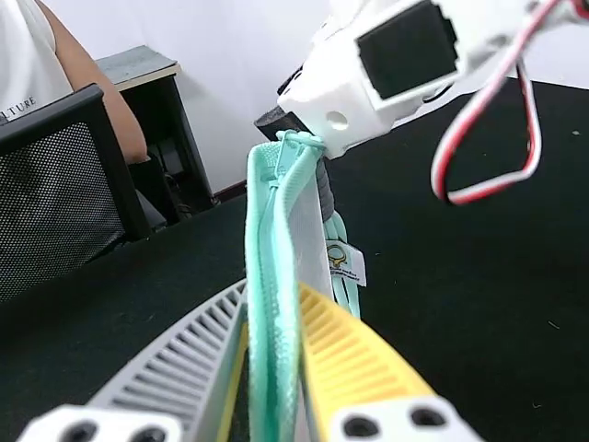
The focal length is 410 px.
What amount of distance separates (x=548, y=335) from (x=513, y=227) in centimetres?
14.9

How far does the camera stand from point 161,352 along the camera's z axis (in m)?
0.106

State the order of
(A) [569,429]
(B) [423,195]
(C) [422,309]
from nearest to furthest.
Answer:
(A) [569,429] → (C) [422,309] → (B) [423,195]

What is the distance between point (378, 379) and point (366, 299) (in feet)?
1.108

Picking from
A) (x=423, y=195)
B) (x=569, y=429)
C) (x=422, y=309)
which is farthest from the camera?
(x=423, y=195)

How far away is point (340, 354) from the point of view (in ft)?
0.348

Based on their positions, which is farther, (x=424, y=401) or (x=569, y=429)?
(x=569, y=429)

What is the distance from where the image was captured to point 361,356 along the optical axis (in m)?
0.104

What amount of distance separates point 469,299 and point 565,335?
0.262 feet

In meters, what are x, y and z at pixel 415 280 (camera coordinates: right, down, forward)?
(0.125, 0.053, 0.427)

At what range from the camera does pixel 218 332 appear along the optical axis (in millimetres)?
115

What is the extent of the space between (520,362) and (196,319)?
0.953 ft

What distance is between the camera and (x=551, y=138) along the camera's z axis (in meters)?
0.571

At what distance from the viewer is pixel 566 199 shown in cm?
45.6

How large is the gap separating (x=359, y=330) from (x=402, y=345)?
273 mm

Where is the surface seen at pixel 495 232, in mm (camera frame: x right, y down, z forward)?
(217, 4, 448)

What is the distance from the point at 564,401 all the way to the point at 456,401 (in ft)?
0.230

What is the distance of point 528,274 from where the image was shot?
0.385m

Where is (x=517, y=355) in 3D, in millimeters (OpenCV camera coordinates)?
(173, 98, 322)

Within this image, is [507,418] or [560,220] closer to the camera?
[507,418]

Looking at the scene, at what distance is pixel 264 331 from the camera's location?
0.393 feet

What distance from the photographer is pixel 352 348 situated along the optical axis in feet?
0.352

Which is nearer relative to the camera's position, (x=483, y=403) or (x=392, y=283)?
(x=483, y=403)
